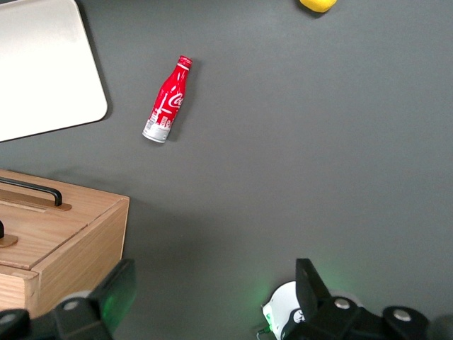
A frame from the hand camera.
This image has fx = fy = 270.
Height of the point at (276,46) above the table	0.0 inches.
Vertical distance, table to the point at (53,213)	6.3 inches.
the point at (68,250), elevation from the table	9.9 inches.
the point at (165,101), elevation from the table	2.1 inches.
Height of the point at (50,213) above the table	6.4 inches.
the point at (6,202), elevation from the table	6.2 inches.
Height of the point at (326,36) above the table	0.0 inches.
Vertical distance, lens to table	25.1 inches.
